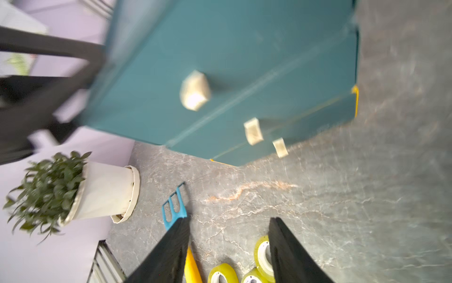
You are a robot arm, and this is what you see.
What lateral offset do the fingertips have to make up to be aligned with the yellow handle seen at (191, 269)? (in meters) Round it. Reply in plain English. Laterally, the yellow handle seen at (191, 269) lies away from the gripper tips by 0.06 meters left.
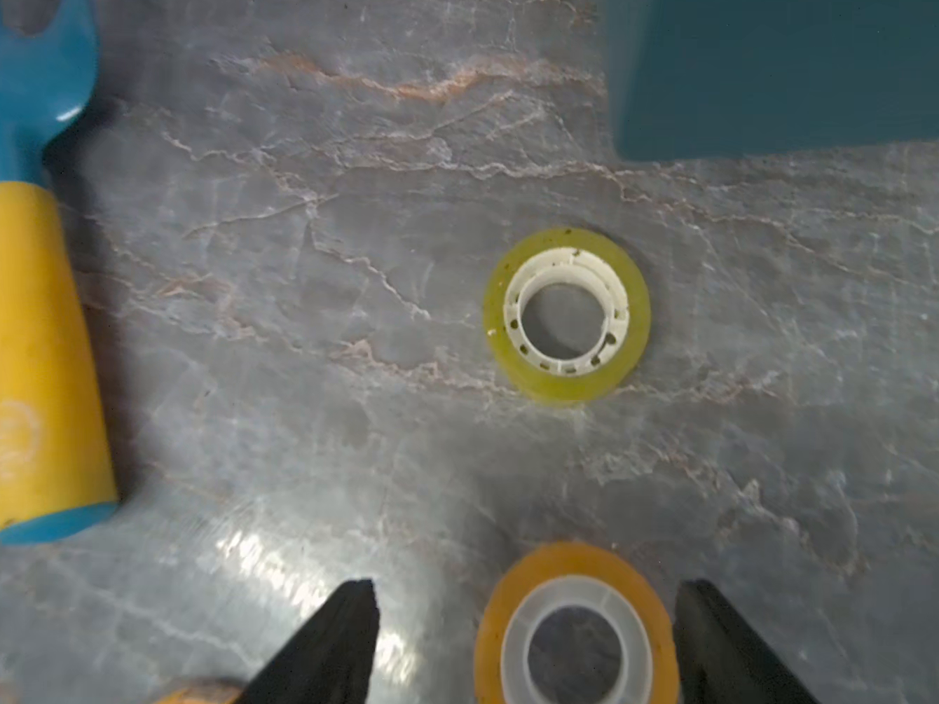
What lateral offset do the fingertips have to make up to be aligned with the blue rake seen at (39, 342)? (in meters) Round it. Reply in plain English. Laterally, the blue rake seen at (39, 342) lies away from the gripper tips by 0.14 meters left.
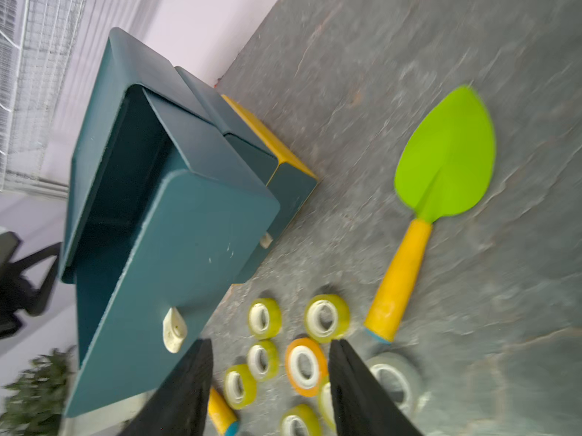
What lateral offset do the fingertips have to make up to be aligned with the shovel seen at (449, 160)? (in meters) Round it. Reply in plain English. Laterally, the shovel seen at (449, 160) lies away from the gripper tips by 0.16 meters right.
